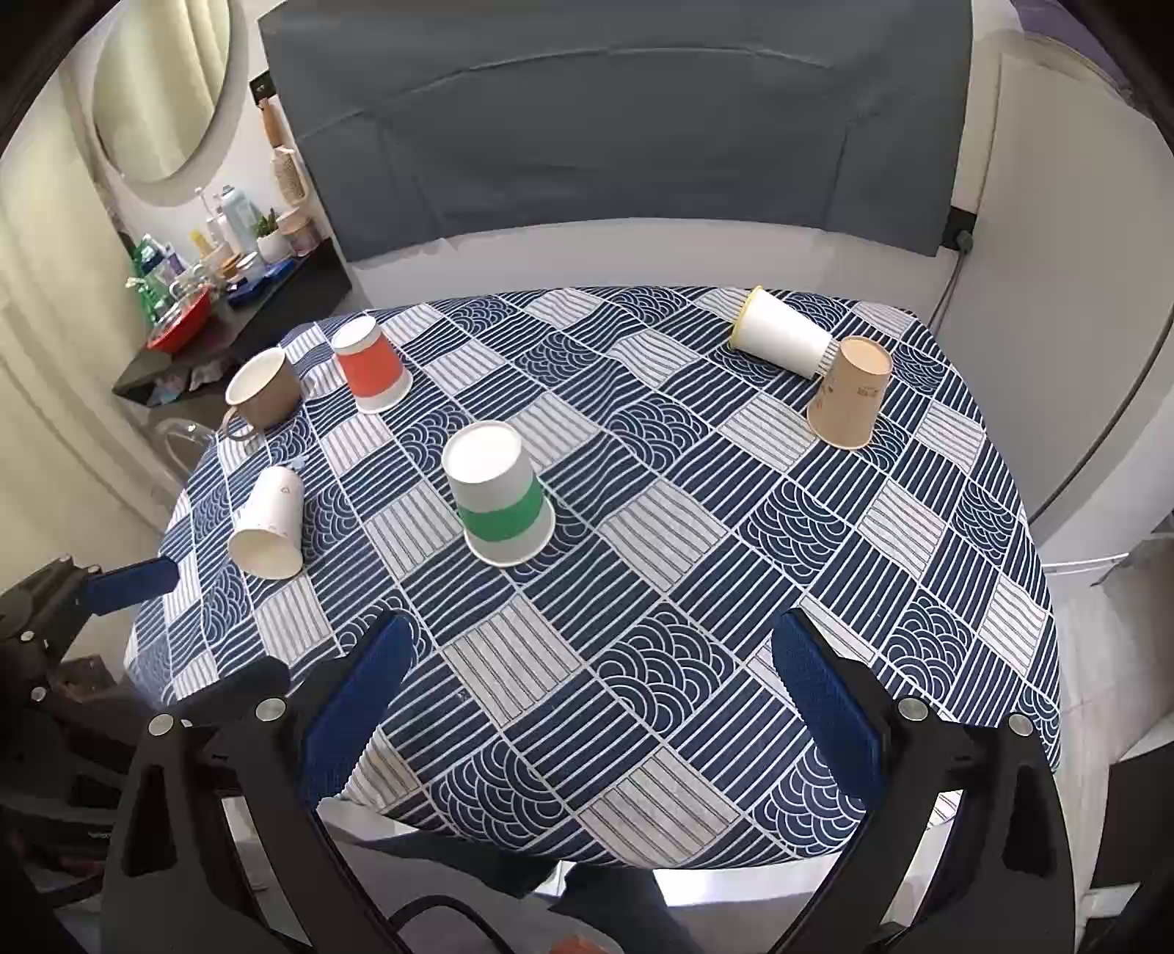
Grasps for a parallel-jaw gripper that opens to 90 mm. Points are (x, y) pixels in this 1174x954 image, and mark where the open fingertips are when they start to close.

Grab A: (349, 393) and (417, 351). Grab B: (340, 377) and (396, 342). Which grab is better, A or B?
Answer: B

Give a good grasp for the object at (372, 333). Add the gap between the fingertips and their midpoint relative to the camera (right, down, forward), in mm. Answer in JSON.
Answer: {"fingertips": [[334, 374], [397, 336]], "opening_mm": 80, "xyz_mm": [-234, -142, 427]}

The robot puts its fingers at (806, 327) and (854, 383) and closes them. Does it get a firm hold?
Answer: No

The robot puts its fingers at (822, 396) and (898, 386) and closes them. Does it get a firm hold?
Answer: Yes

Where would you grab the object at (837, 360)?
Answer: [[818, 366], [892, 404]]

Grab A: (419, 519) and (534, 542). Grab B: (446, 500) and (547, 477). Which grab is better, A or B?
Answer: B

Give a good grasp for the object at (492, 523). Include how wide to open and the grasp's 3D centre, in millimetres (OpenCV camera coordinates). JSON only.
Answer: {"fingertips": [[444, 511], [545, 462]], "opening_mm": 78, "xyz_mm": [-61, -1, 304]}

